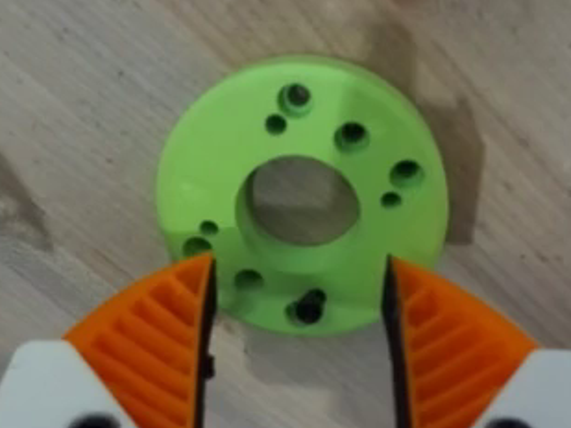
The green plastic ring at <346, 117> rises 2.9 centimeters from the table.
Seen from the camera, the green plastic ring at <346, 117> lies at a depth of 18.8 centimeters.
